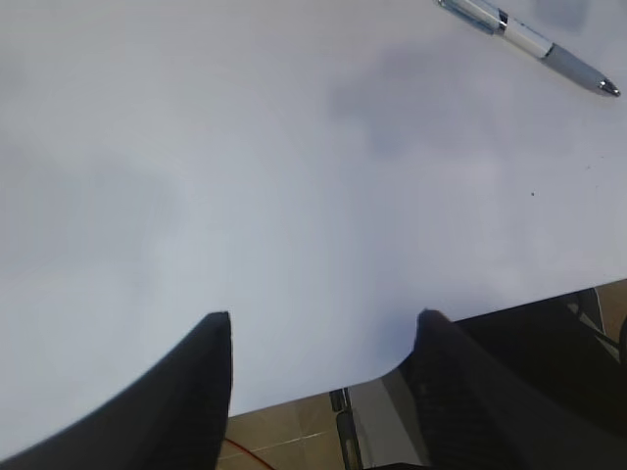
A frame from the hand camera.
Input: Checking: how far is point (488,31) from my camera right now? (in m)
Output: Roughly 0.315 metres from the viewpoint.
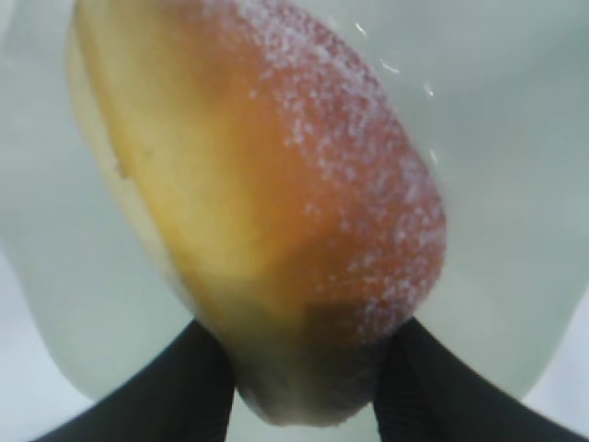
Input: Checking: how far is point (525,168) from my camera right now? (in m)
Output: Roughly 0.173 metres from the viewpoint.
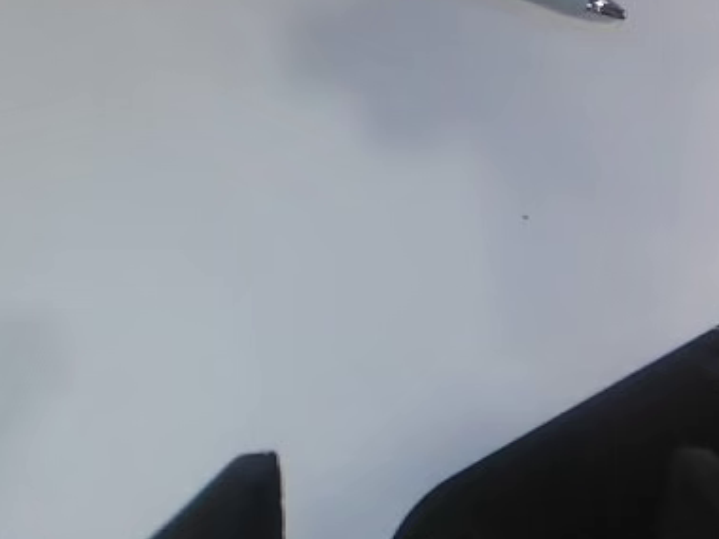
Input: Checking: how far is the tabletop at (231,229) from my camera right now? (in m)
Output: Roughly 0.323 metres from the viewpoint.
